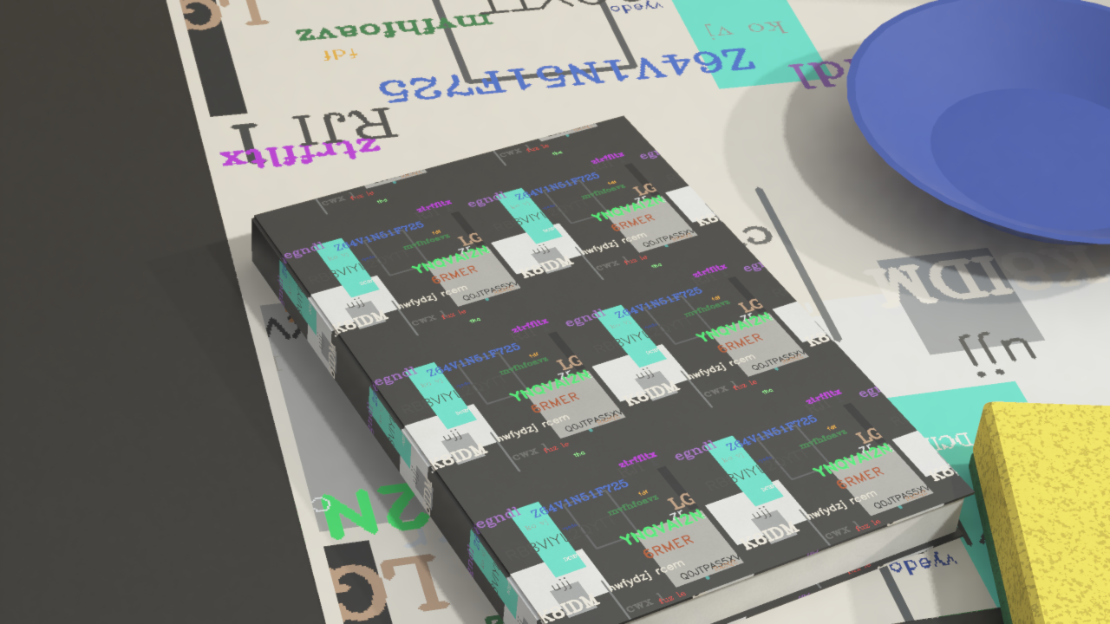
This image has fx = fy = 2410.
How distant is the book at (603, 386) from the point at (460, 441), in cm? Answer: 4.9
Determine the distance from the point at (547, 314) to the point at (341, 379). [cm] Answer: 6.6
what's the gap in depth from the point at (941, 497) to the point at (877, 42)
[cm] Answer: 16.9
